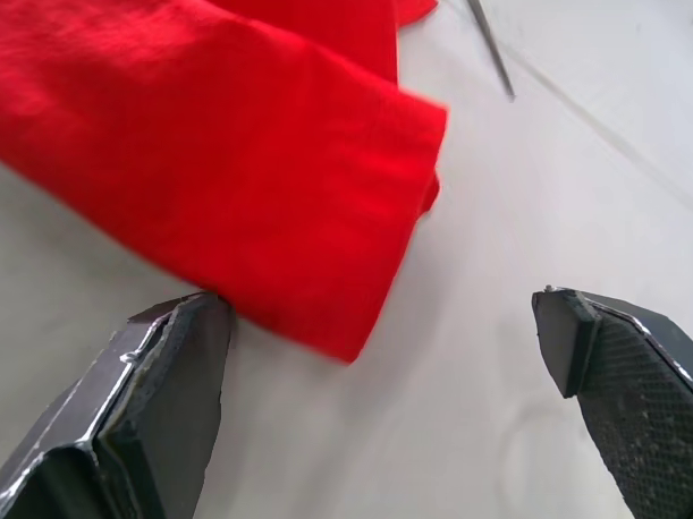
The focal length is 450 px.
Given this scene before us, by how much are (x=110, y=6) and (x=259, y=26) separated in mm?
30

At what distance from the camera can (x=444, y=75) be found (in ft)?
0.550

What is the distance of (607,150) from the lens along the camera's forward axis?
201mm

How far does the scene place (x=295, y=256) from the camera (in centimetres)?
9.8

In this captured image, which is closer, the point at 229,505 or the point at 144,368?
the point at 144,368

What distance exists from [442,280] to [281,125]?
2.46 inches

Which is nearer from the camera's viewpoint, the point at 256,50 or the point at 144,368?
the point at 144,368

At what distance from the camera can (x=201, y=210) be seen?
0.308ft

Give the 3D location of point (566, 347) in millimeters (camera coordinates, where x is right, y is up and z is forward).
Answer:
(43, -17, 87)

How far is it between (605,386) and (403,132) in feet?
0.232

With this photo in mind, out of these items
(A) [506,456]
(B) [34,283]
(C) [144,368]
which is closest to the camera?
(C) [144,368]

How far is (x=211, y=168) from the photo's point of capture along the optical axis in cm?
9.5

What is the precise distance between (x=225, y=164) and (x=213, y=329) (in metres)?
0.035

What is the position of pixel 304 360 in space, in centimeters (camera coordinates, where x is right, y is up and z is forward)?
(-1.0, -2.4, 10.6)

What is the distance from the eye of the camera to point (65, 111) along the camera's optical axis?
0.086 metres

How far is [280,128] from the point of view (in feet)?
0.326

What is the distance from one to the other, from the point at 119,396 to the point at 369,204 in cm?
6.5

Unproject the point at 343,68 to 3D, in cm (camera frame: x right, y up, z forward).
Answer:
(-0.1, 4.6, 10.5)

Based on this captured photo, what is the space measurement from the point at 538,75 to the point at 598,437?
167 millimetres

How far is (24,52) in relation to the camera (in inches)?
3.29

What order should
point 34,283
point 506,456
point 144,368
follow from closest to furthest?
point 144,368
point 34,283
point 506,456

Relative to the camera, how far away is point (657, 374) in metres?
0.065

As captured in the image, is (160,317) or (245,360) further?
(245,360)
